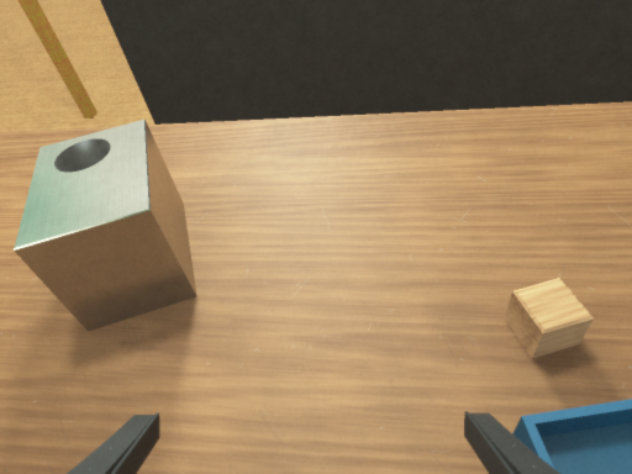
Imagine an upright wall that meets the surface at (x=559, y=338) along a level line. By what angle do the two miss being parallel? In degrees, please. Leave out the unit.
0
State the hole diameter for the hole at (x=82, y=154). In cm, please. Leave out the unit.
3
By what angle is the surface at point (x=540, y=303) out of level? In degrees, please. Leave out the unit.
0
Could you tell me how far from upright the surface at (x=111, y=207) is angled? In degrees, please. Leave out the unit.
90
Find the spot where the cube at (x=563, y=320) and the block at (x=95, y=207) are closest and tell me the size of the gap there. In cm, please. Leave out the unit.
16
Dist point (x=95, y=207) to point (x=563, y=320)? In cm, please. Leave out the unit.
21
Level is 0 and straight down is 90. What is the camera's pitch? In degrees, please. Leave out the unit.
46
